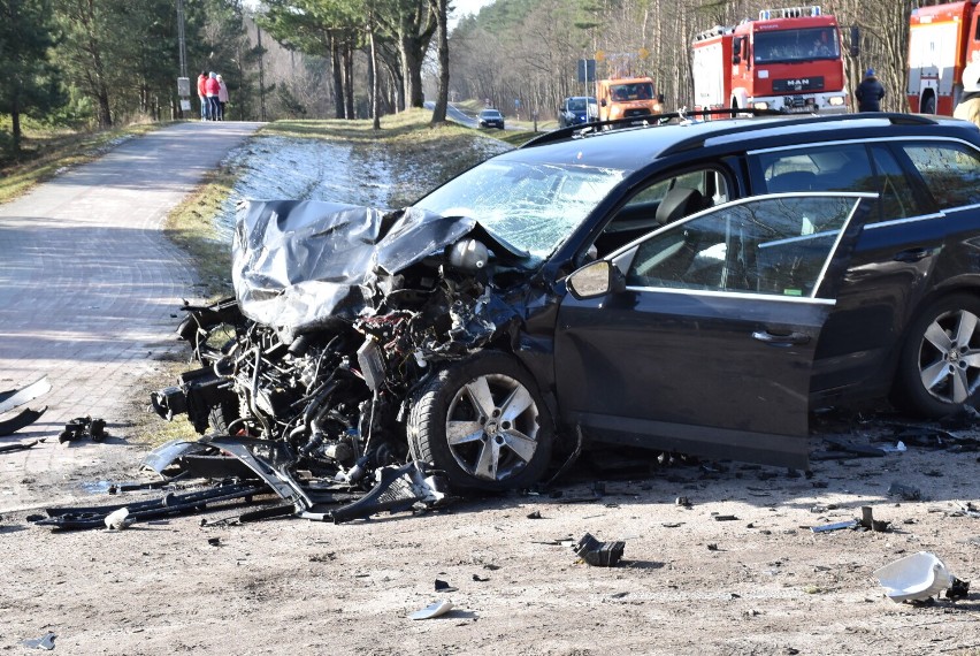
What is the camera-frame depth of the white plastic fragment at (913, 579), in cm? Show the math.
Edges: (883, 591), (945, 566)
Real size across the view ≈ 25.1 cm
Apparent size = √((945 - 883)² + (591 - 566)²) = 67 px
Focal length ≈ 1230 px
Distance from the camera = focal length · real size / apparent size = 1230 · 25.1 / 67 = 460.8 cm
